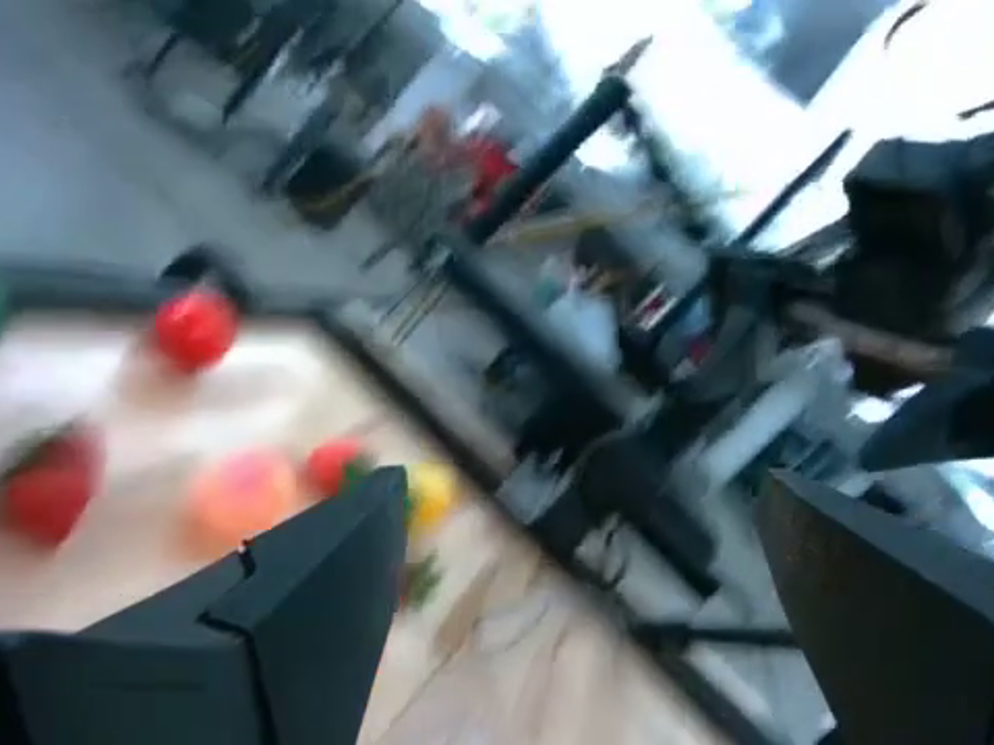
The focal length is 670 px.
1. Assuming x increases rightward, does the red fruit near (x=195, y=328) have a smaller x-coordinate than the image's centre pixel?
Yes
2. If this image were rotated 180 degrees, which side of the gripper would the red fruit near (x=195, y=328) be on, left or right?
Right
